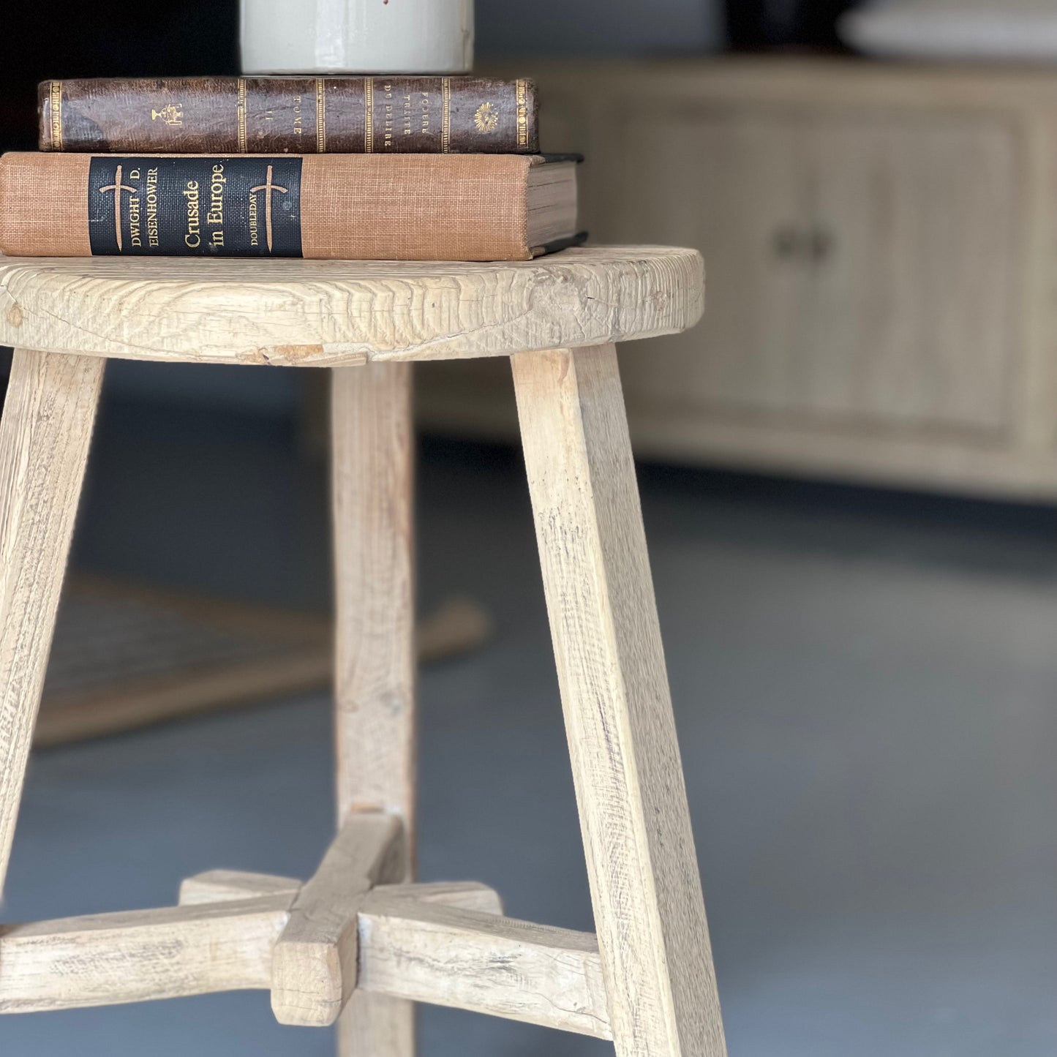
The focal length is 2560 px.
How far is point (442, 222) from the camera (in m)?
1.09
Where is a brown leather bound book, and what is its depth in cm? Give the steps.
Position in the image: (292, 115)
Opposite edges: (43, 115), (534, 115)
Size in pixels = 534 − 43 = 491 px
Real size ≈ 21.6 cm
Depth = focal length × real size / size in pixels = 2560 × 21.6 / 491 = 112.6 cm
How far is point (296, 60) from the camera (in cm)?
116.2
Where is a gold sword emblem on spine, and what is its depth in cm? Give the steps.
Position in the image: (268, 202)
Opposite edges: (268, 251), (270, 165)
Size in pixels = √((270 − 268)² + (251 − 165)²) = 86 px
Real size ≈ 3.7 cm
Depth = focal length × real size / size in pixels = 2560 × 3.7 / 86 = 110.1 cm
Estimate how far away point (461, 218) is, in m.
1.09
